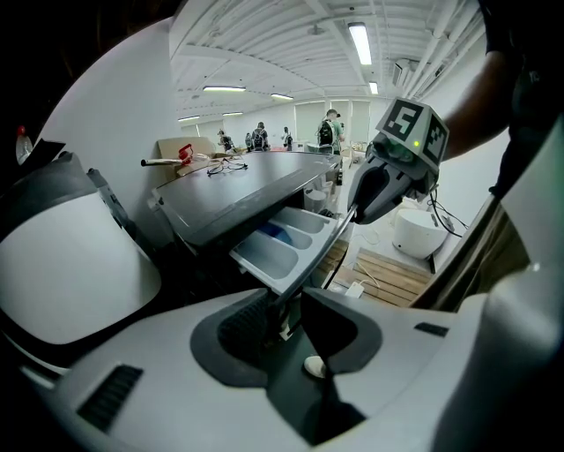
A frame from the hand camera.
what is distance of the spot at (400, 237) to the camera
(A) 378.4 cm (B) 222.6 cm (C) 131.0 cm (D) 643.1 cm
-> C
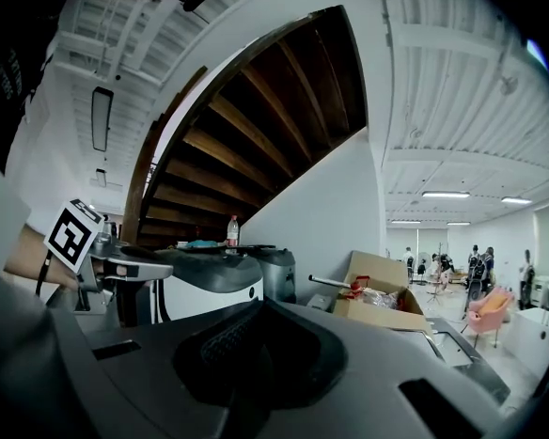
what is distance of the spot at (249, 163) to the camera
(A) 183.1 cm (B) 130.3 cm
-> B
